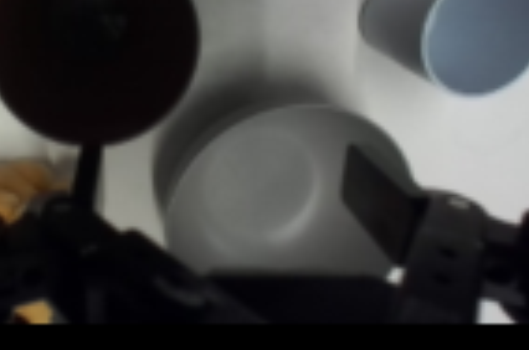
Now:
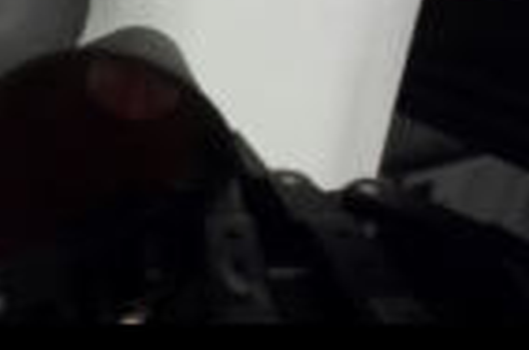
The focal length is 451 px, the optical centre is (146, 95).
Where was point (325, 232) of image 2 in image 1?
on the gripper
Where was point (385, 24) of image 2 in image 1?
out of view
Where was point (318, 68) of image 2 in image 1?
out of view
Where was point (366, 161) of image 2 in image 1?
out of view
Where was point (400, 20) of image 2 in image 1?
out of view
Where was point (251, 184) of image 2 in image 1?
on the gripper
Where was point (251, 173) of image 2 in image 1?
on the gripper
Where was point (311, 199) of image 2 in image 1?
on the gripper
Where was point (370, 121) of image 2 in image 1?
out of view
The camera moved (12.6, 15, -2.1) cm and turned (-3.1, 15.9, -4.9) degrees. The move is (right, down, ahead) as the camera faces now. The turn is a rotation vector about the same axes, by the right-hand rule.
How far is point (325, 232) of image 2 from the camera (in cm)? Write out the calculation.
Same point in image 1: it moves with the camera, so can't triangulate
Depth ≈ 8.9 cm
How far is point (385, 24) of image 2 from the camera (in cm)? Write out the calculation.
Same point in image 1: out of view, so can't triangulate
Depth ≈ 58.1 cm
